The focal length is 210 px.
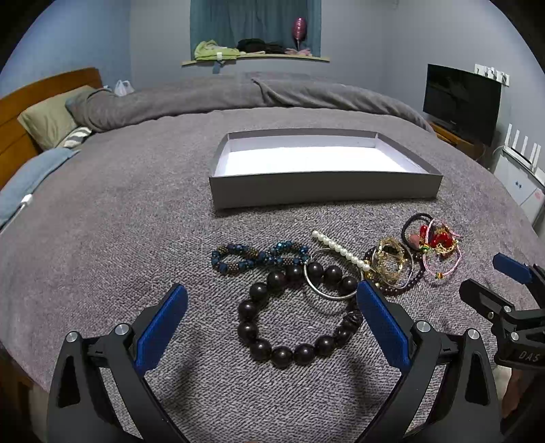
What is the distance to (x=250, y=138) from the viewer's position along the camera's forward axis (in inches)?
13.50

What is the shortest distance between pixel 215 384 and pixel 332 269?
4.68 inches

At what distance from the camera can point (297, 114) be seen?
23.62 inches

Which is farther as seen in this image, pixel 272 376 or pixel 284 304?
pixel 284 304

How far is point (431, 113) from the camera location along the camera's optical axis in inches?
43.97

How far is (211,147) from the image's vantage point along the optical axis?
384 millimetres

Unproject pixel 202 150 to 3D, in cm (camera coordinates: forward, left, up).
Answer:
(37.4, 13.5, 14.4)

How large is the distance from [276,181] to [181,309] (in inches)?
5.37

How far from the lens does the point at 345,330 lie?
0.407 feet

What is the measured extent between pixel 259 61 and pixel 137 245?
240.3cm

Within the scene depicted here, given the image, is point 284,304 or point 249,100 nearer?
point 284,304

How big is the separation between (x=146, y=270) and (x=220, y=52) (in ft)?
7.855

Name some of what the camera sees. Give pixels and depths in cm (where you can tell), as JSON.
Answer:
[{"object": "thin plain silver bangle", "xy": [327, 276]}, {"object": "shallow rectangular grey cardboard tray", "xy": [323, 187], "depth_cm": 20.0}, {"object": "grey woven bedspread", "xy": [119, 238], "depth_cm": 17.6}]

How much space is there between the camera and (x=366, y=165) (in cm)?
30.1

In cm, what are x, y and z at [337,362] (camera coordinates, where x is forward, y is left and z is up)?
(11.5, -4.4, -9.3)

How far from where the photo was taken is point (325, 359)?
0.386 feet

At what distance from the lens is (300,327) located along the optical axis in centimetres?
13.4

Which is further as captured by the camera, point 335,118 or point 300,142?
point 335,118
